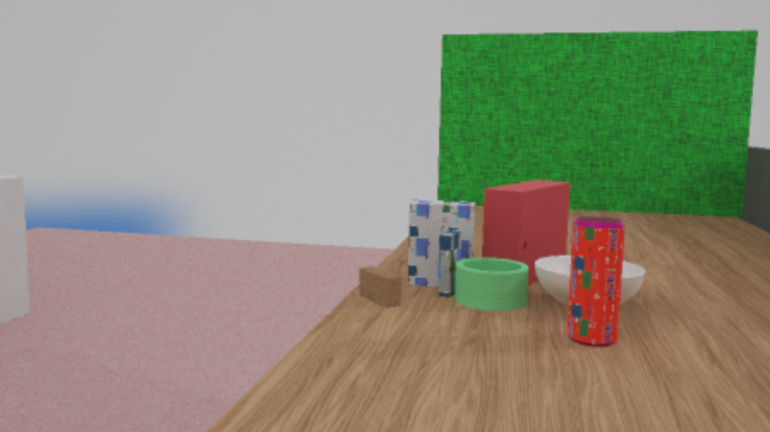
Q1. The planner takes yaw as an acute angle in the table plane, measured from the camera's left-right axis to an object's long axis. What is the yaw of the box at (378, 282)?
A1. 56 deg.

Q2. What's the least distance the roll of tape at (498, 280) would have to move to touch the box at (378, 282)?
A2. 3 inches.

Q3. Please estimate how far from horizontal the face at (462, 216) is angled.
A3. 90 deg.

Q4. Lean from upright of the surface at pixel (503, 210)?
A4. 0 deg.

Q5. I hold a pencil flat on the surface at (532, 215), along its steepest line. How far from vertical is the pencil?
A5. 0 deg.

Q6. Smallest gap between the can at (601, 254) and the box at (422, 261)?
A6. 8 inches.

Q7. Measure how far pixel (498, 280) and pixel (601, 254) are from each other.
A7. 7 inches.

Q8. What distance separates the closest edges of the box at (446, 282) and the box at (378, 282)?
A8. 3 inches.

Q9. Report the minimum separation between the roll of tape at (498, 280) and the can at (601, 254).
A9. 4 inches.

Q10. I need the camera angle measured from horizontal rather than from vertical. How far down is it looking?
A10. 8 deg.

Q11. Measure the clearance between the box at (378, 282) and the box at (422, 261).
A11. 3 inches.

